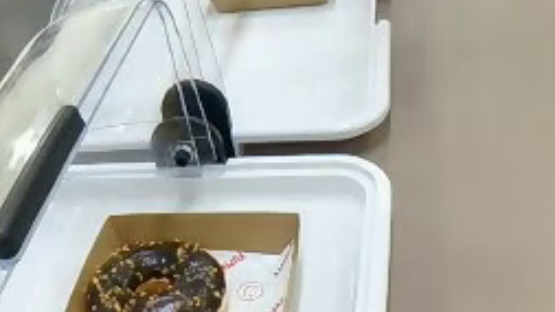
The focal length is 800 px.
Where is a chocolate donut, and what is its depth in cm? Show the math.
Position in the image: (159, 291)
Edge pixels: (88, 299), (224, 299)
Apparent span = 224 - 88 = 136 px
Physical span ~ 8.9 cm
Depth = focal length * physical span / apparent span = 800 * 8.9 / 136 = 52.4 cm
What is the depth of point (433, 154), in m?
0.62
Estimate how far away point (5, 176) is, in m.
0.37
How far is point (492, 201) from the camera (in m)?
0.57
